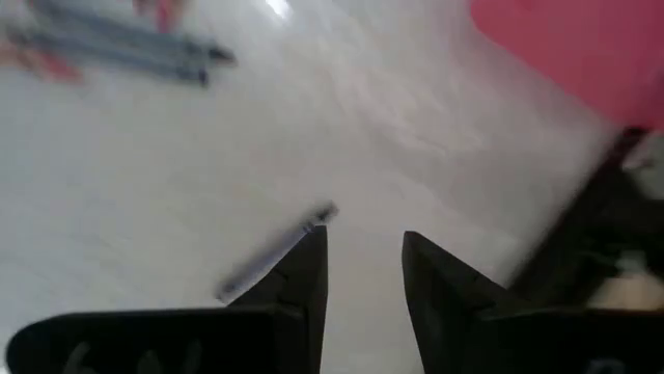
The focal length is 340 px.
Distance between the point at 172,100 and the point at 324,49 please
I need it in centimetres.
My estimate is 7.9 centimetres.
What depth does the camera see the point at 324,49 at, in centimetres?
Approximately 17.4 centimetres.
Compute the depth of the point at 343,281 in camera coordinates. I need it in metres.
It's about 0.199 metres away.
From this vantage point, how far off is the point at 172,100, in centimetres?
Roughly 16.2 centimetres.
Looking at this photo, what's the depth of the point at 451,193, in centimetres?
20.5 centimetres from the camera.
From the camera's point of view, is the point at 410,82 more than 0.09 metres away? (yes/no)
yes
